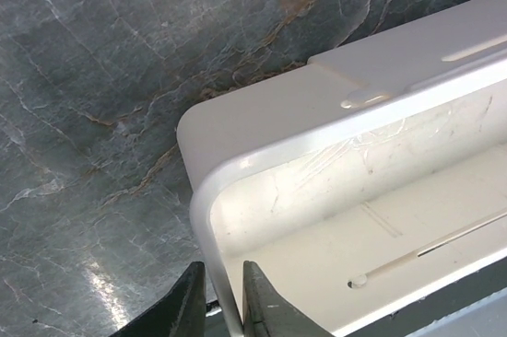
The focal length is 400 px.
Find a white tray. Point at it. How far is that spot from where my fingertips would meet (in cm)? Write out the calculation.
Where the fingertips would meet: at (222, 270), depth: about 14.9 cm
White tray: at (406, 158), depth: about 19.8 cm
Ahead = object depth - fingertip depth = 19.8 - 14.9 = 4.9 cm
Right of the fingertips: about 9.1 cm
Down from the fingertips: about -4.9 cm
Total distance = sqrt(ahead^2 + right^2 + down^2) = sqrt(4.9^2 + 9.1^2 + (-4.9)^2) = 11.4 cm
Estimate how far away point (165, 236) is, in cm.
18.1
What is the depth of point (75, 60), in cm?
12.9
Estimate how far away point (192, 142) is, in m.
0.123
